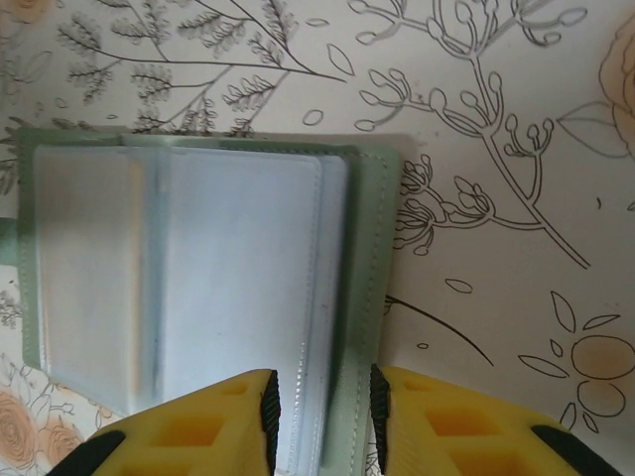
Is the camera closer to point [412, 111] than to point [222, 328]?
yes
How much distance separates the camera from point [4, 182]? In inches, please. No need to be exact. Just the number.
7
Please report the distance between the lens and point [421, 270]. In inches, please. No need to be exact. Just the number.
4
